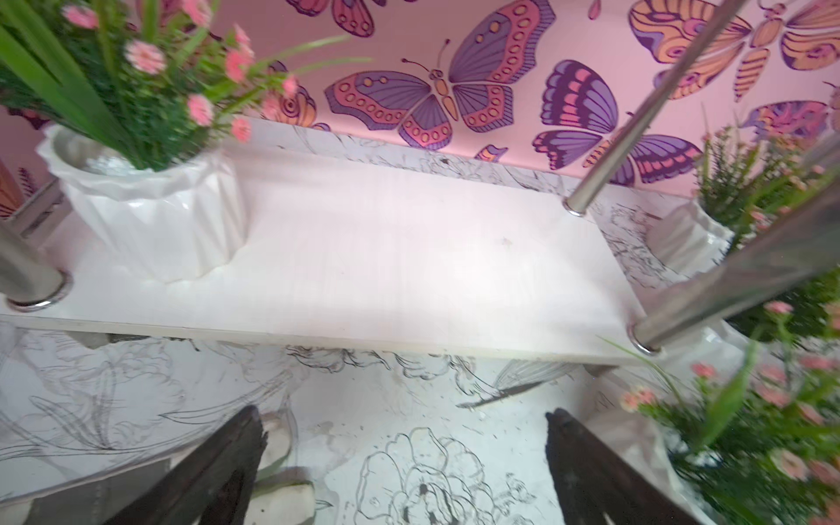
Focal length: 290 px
(1) Left or right: which way must the jaws travel to line up with the pink plant at 144,55?
Solution: left
(2) What is the projected distance from the fingertips to the pink plant at 144,55 along the approach direction?
Solution: 6.4 cm
